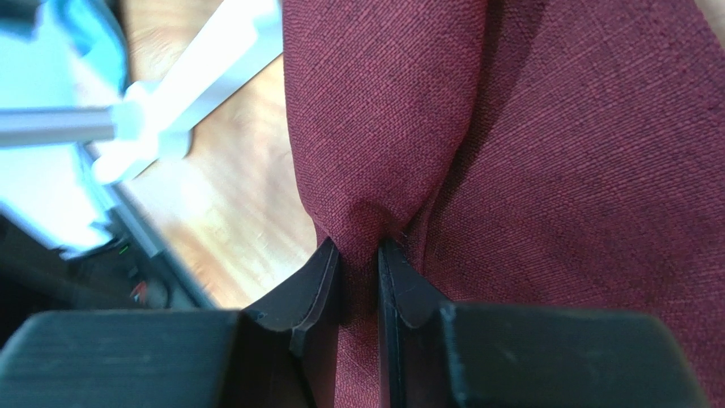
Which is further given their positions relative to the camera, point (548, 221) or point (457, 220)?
point (457, 220)

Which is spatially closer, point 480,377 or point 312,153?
point 480,377

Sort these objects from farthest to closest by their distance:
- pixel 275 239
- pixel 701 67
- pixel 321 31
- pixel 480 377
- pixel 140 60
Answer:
1. pixel 140 60
2. pixel 275 239
3. pixel 321 31
4. pixel 701 67
5. pixel 480 377

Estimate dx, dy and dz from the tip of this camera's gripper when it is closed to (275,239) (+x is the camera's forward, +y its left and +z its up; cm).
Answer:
(7.7, 5.0, -0.6)

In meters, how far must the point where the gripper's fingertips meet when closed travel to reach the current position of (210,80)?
0.13

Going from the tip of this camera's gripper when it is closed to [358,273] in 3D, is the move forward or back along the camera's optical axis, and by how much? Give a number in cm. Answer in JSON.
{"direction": "back", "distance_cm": 2.6}

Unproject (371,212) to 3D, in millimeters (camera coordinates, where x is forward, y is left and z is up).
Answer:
(118, -5, -3)

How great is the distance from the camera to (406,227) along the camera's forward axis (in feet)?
0.44

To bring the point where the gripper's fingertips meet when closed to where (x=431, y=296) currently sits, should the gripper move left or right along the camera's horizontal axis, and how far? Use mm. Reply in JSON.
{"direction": "right", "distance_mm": 18}

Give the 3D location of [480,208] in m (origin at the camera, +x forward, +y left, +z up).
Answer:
(0.121, -0.041, -0.002)

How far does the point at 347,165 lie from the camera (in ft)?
0.37

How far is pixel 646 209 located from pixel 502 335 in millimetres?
82

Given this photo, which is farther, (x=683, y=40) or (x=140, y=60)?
(x=140, y=60)

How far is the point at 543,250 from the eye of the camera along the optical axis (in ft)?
0.36

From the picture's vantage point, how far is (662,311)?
0.298 ft

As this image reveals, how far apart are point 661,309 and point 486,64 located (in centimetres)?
8.0

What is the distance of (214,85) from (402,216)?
0.15 m

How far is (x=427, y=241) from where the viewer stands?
14.1cm

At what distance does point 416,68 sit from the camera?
0.10 meters

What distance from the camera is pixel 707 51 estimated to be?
8.0 cm

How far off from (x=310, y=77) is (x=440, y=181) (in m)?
0.05

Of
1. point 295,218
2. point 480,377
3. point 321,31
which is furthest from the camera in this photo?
point 295,218

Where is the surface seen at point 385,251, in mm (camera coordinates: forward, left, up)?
(121, -9, -16)

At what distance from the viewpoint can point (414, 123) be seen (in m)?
0.10

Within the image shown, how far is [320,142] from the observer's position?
0.377 feet

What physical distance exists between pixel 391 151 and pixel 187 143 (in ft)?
0.73

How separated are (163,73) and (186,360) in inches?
12.46
